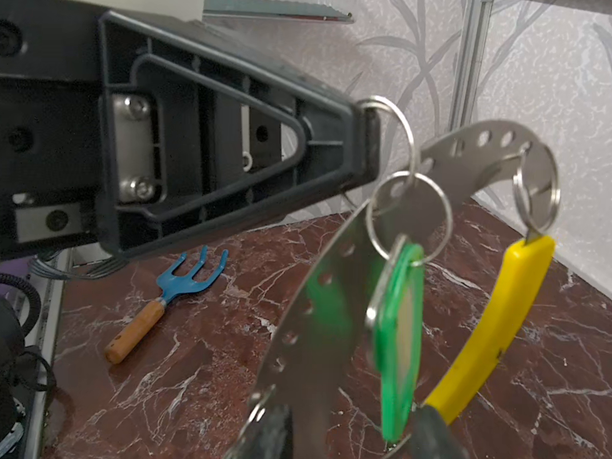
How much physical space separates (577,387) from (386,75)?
547 mm

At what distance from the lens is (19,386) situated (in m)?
0.485

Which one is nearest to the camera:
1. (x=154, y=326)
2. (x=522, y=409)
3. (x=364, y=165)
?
(x=364, y=165)

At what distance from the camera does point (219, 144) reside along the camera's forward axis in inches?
5.23

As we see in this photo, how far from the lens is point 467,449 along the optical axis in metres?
0.422

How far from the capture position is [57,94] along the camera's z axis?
118 mm

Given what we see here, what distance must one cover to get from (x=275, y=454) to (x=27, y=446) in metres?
0.453

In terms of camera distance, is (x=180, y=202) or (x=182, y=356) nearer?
(x=180, y=202)

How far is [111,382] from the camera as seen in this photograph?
49.3 cm

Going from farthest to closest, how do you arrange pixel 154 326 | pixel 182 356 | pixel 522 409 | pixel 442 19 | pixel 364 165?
pixel 442 19 > pixel 154 326 > pixel 182 356 > pixel 522 409 > pixel 364 165

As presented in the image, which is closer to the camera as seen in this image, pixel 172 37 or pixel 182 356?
pixel 172 37

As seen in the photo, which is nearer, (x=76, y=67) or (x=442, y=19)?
(x=76, y=67)

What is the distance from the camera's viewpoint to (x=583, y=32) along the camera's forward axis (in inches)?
22.74

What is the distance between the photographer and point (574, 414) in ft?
1.465

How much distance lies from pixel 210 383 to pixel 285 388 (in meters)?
0.398

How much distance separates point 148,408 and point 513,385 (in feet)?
1.291

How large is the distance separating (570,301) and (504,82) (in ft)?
1.258

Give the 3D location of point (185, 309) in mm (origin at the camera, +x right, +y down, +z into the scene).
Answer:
(-152, 94, 579)

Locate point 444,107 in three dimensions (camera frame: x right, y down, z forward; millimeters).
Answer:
(290, -240, 839)

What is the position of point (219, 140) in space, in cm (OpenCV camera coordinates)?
(-2.6, -2.6, 13.3)

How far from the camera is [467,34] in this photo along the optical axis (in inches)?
29.95

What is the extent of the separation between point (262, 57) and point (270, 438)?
81 mm

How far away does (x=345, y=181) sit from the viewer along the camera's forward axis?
0.092 metres
